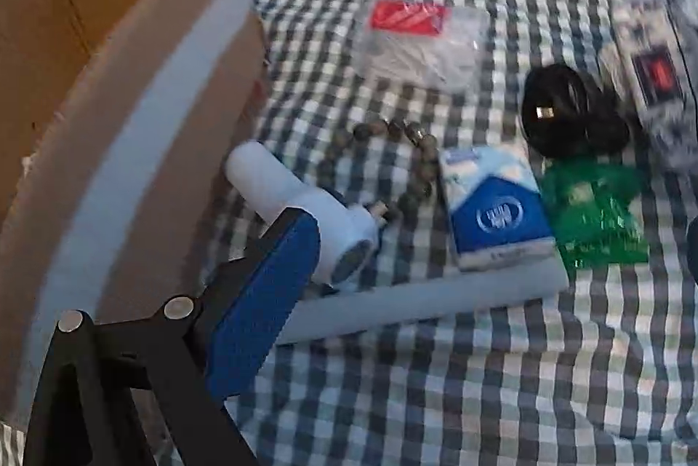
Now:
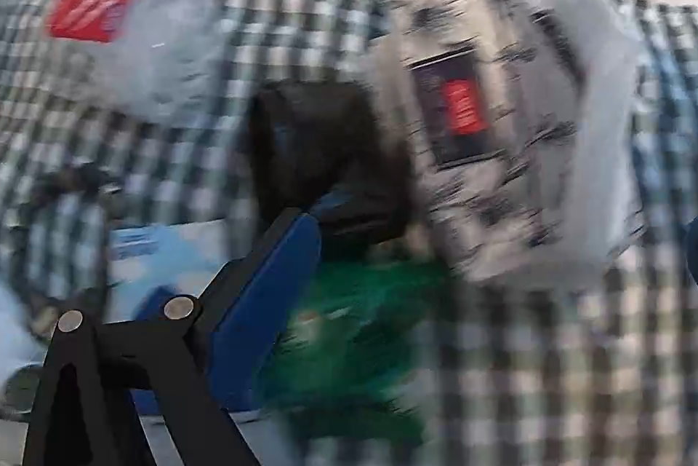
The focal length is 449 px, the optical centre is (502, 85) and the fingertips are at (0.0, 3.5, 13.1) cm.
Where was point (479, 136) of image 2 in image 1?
[671, 91]
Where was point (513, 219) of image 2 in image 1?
[688, 135]
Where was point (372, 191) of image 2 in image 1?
[614, 120]
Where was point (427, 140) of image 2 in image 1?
[644, 93]
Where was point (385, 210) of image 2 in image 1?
[619, 132]
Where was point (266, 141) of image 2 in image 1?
[552, 95]
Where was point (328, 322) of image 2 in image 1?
[594, 187]
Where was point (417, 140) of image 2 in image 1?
[639, 93]
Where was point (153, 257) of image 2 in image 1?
[478, 161]
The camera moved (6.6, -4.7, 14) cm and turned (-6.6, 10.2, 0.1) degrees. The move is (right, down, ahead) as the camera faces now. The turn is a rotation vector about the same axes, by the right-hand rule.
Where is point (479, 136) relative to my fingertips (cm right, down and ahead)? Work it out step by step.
In image 1: (671, 91)
Lens distortion: too large to triangulate
Estimated depth: about 14.8 cm
Right of the camera = (x - centre x) * depth / focal length = (479 - 502) * 14.8 / 449 = -0.8 cm
Down from the camera = (y - centre y) * depth / focal length = (136 - 85) * 14.8 / 449 = 1.7 cm
From the fingertips = (right, down, depth) - fingertips = (-0.8, 1.7, 14.8) - (0.0, 3.5, 13.1) = (-0.8, -1.8, 1.7) cm
Between the fingers? no
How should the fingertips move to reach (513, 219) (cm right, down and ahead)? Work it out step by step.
In image 1: (688, 135)
Lens distortion: small
With the camera's turn undone = (688, 135) rotated by (6.6, -10.2, -0.1) degrees = (599, 81)
Disparity in y = 81 - 219 = -138 px
Pixels from centre = 81 - 85 = -4 px
Depth = (focal length * move down - pixels from centre * move ahead) / disparity = (449 * (-4.7) - (-4) * 14) / (-138) = (-2110.3 - (-56)) / (-138) = -2054.3 / (-138) = 14.9 cm
Right of the camera: about 0.4 cm
Down from the camera: about 4.6 cm
From the fingertips = (right, down, depth) - fingertips = (0.4, 4.6, 14.9) - (0.0, 3.5, 13.1) = (0.4, 1.1, 1.8) cm
Between the fingers? maybe
